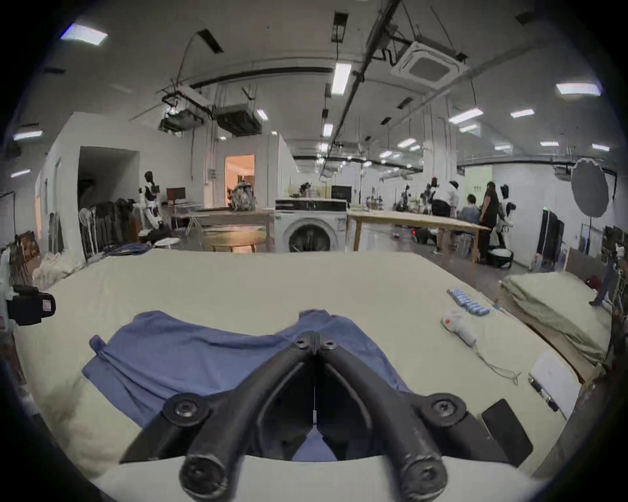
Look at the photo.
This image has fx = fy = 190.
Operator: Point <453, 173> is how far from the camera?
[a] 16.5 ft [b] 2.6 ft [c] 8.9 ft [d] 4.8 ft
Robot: [a]
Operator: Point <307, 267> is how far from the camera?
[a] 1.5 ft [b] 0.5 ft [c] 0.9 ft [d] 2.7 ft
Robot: [d]
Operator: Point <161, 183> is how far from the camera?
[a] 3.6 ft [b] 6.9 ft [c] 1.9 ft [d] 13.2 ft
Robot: [d]
